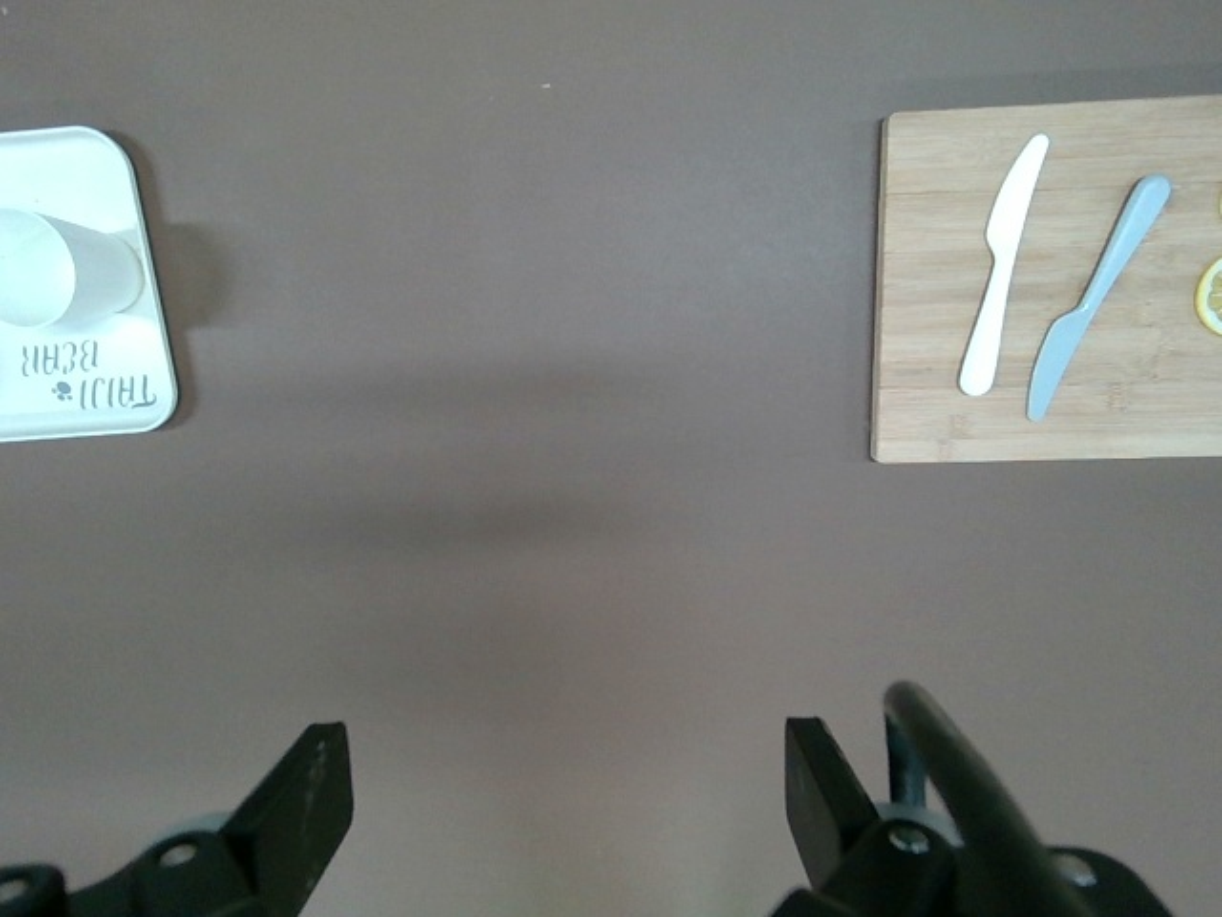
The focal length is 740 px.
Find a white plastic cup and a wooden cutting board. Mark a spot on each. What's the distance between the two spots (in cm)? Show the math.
White plastic cup: at (86, 291), depth ≈ 48.4 cm
Wooden cutting board: at (1138, 392), depth ≈ 51.7 cm
Difference in the image plane ≈ 72.2 cm
Depth difference = 51.7 - 48.4 = 3.3 cm
Distance = sqrt(difference in the image plane^2 + depth difference^2) = sqrt(72.2^2 + 3.3^2) = 72.3 cm
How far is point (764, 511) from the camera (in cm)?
56.2
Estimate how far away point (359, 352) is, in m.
0.55
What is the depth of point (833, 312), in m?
0.53
